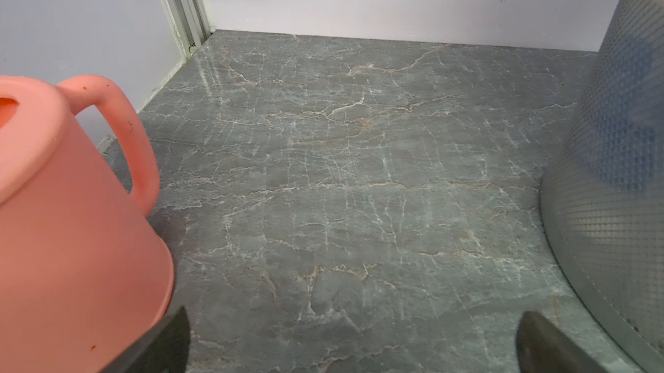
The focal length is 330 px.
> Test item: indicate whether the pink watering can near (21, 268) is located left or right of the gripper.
left
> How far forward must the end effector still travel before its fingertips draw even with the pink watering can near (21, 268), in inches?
0.9
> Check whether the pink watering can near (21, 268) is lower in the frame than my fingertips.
no
